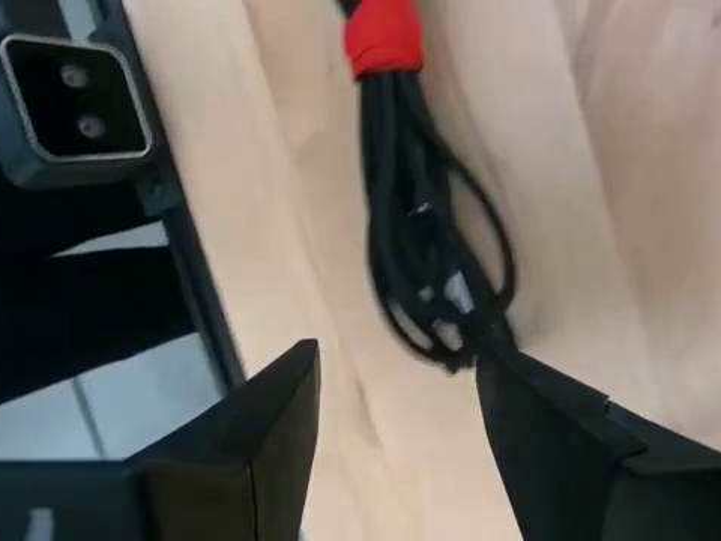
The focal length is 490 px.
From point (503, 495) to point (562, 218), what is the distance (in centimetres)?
9.3

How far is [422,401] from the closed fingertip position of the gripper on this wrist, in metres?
0.064

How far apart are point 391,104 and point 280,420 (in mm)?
85

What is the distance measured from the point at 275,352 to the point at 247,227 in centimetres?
5.0

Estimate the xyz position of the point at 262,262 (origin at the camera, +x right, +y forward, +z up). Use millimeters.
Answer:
(-37, 186, 3)

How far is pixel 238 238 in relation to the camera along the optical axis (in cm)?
18.9

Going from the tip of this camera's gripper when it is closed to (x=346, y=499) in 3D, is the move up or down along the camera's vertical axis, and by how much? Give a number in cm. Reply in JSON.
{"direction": "down", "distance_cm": 7.2}

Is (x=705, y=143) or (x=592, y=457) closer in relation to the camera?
(x=592, y=457)

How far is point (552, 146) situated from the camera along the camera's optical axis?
129 millimetres

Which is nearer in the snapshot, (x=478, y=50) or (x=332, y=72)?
(x=478, y=50)

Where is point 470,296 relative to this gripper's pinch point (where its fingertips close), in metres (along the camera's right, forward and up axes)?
(0.018, 0.016, 0.013)

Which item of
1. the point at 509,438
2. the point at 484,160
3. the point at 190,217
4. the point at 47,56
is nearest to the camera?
the point at 509,438

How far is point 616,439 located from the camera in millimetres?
63

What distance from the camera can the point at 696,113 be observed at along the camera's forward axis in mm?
113

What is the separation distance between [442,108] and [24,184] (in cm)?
14.2

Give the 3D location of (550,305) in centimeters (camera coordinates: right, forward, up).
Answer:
(5.4, 13.9, -1.0)

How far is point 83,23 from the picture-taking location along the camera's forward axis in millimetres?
188

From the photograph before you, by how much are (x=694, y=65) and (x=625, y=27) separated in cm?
1.8

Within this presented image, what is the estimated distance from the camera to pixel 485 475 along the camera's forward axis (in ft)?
0.531

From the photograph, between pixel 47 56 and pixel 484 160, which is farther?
pixel 47 56

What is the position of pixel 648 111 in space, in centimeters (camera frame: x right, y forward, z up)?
(6.9, 11.7, 3.8)

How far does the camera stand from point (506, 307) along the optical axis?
140mm

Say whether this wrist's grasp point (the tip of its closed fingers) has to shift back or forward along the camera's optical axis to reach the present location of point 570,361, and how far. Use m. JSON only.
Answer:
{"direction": "forward", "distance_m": 0.031}

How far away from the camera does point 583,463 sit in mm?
67

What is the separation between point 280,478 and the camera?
0.070 m

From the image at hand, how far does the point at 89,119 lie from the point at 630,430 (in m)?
0.186

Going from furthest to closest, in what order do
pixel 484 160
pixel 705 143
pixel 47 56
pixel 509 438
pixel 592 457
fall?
1. pixel 47 56
2. pixel 484 160
3. pixel 705 143
4. pixel 509 438
5. pixel 592 457
